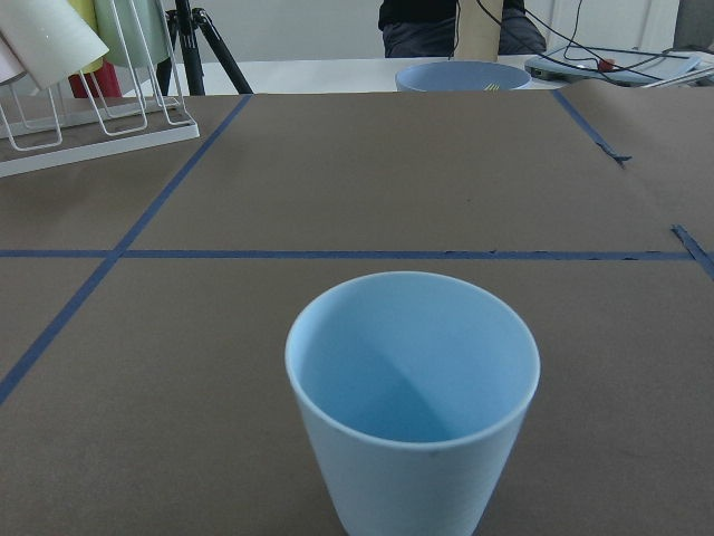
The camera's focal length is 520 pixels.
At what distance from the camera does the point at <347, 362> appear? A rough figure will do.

around 195 mm

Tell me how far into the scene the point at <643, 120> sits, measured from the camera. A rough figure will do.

around 563 mm

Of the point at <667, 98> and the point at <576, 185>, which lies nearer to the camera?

the point at <576, 185>

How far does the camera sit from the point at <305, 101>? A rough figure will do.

around 662 mm

